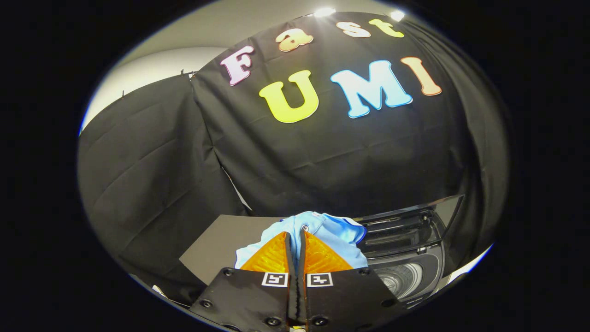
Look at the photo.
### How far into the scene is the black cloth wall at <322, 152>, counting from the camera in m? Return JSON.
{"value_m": 0.841}

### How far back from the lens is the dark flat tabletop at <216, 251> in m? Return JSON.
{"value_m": 0.320}

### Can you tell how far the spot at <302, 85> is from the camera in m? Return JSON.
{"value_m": 0.708}

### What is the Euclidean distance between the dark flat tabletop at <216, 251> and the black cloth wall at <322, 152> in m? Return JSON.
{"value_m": 0.745}

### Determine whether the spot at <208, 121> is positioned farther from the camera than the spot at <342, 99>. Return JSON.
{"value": true}

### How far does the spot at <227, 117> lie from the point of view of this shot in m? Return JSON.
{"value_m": 0.866}

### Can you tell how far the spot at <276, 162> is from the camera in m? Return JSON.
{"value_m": 0.948}

